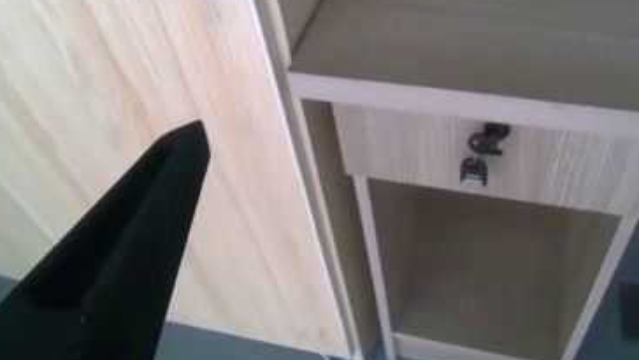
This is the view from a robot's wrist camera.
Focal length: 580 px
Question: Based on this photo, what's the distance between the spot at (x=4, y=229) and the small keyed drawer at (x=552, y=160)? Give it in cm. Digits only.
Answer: 83.1

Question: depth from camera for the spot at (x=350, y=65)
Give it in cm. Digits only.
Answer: 47.1

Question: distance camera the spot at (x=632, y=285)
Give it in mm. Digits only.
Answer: 1017

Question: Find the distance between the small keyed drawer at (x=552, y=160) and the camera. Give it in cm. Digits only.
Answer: 47.5

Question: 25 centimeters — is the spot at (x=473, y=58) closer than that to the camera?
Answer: Nope

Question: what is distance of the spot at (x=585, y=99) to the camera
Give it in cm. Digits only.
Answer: 41.1

